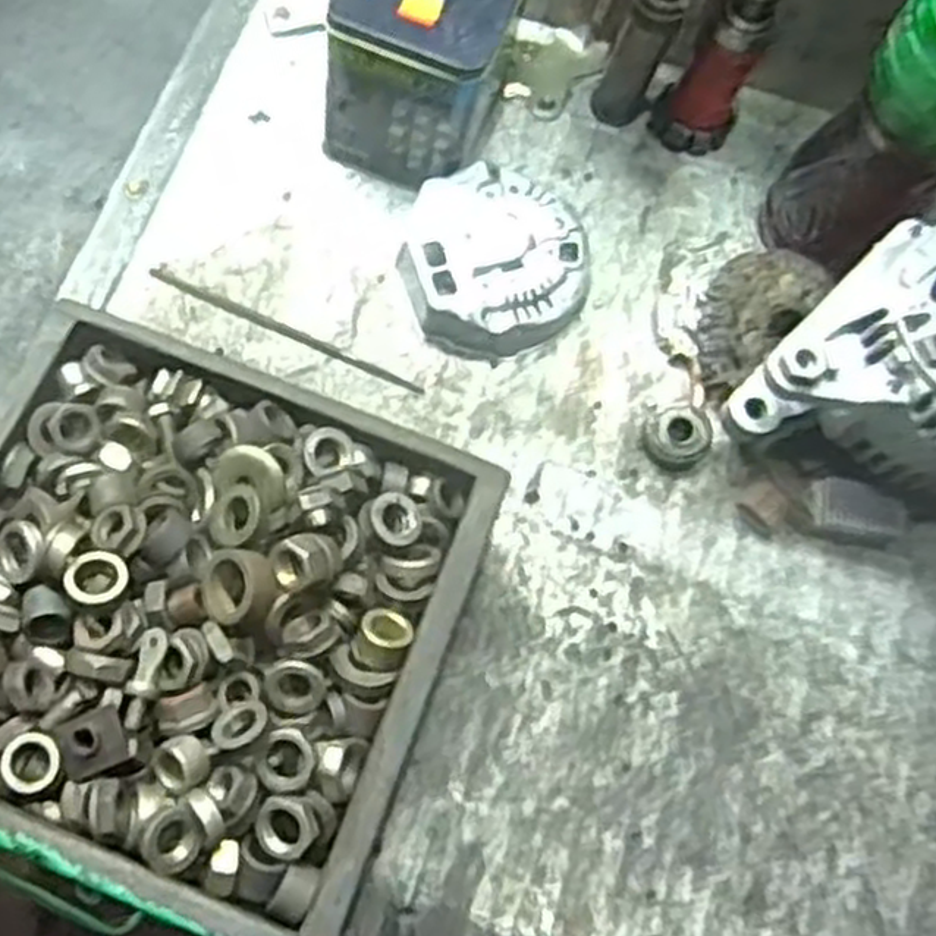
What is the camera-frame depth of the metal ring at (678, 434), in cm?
63.4
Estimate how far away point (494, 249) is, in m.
0.647
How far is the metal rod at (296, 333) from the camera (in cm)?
66.6
